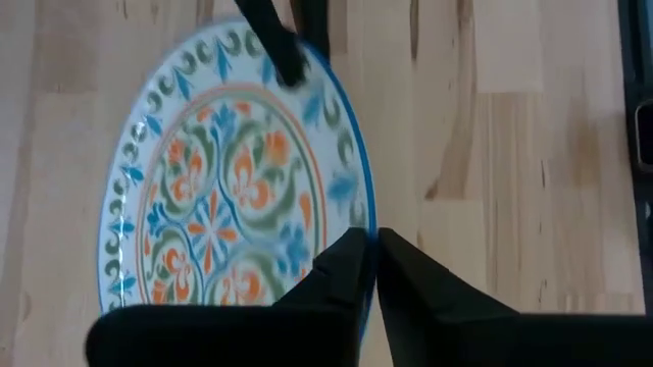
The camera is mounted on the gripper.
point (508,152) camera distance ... 8.5 inches
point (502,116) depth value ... 8.6 inches
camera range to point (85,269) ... 8.5 inches
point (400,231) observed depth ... 8.4 inches
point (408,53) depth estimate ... 8.9 inches
